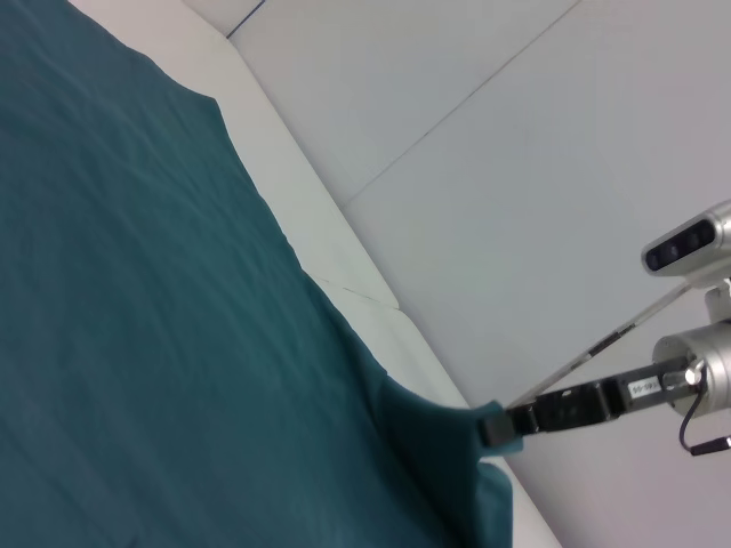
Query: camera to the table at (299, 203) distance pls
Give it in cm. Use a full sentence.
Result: The distance from the camera to the table at (299, 203) comes out to 86.1 centimetres.
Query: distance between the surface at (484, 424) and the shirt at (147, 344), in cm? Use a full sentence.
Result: distance from the surface at (484, 424) to the shirt at (147, 344) is roughly 25.0 centimetres
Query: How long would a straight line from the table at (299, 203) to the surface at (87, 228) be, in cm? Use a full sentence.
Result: As the crow flies, the table at (299, 203) to the surface at (87, 228) is 45.1 centimetres.
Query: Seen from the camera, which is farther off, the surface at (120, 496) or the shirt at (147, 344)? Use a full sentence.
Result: Between the shirt at (147, 344) and the surface at (120, 496), the one that lies farther from the camera is the shirt at (147, 344).
